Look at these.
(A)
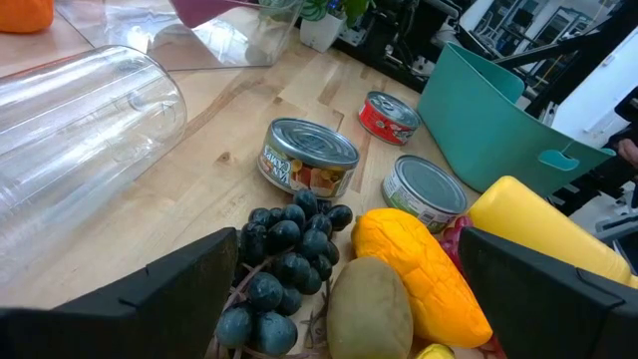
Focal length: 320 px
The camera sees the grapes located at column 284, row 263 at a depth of 0.179 metres.
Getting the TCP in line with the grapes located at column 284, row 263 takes 0.031 metres left and 0.048 metres down.
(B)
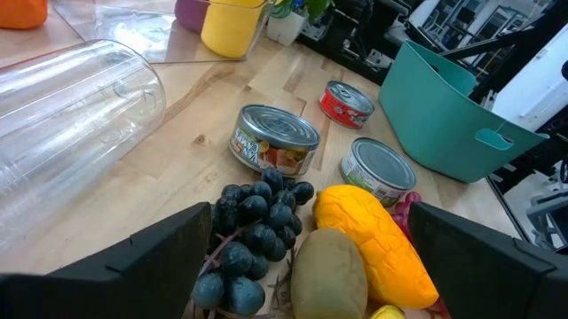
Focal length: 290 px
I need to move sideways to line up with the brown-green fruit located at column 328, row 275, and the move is 0.015 metres right.
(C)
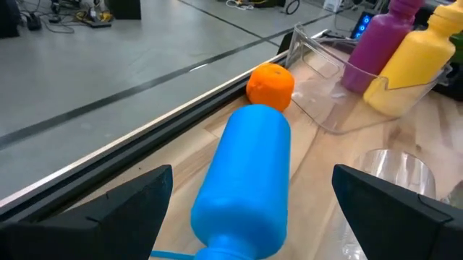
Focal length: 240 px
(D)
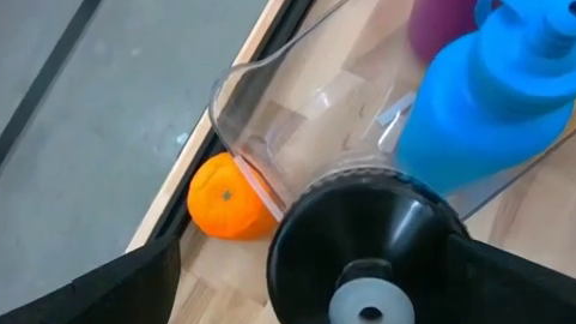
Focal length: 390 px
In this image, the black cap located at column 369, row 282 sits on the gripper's right.
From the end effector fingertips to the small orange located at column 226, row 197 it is 0.193 metres.
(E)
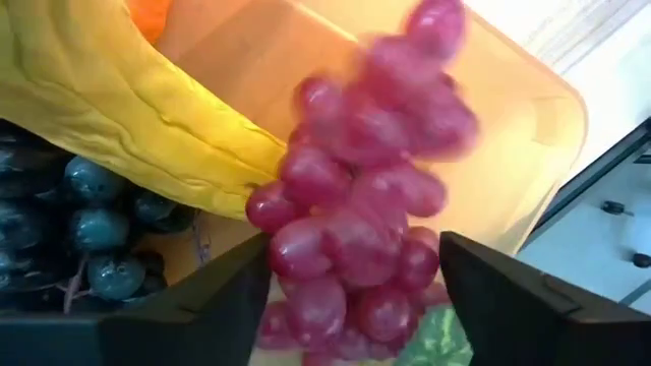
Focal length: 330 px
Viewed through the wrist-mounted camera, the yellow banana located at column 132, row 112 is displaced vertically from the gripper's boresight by 0.045 metres up.
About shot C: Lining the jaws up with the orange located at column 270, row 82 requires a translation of 0.041 metres right and 0.008 metres up.
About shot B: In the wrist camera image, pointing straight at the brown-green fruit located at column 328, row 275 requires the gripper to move down.
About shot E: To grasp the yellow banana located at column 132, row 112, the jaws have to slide left.
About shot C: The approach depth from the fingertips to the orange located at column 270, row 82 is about 0.243 metres.
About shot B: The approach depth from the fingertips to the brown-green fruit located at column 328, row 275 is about 0.043 metres.
